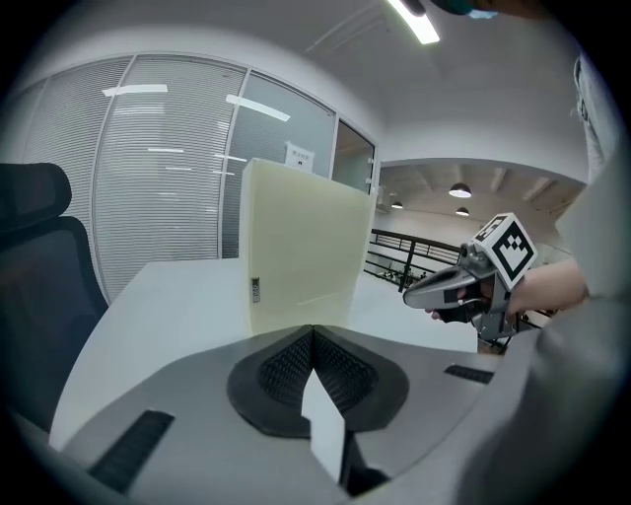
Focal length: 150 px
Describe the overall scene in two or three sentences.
A gripper with dark, textured fingers points toward a white table on which a pale yellow, upright, box-like object stands. Behind it are glass partitions with blinds, and a dark office chair is at the left. On the right, a person's hand holds another grey device with a black-and-white marker cube on it.
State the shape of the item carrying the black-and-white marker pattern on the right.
It is shaped like a cube.
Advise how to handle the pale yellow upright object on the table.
Grip its edge gently and keep it upright.
Let me know the depth of the spot at (385, 122). Give it in cm. Roughly is fine. Write numbers in words.
One hundred ninety-two centimetres.
What distance separates the point at pixel (295, 257) from the camera in cm? Roughly is fine. Write numbers in words.
Twenty-one centimetres.
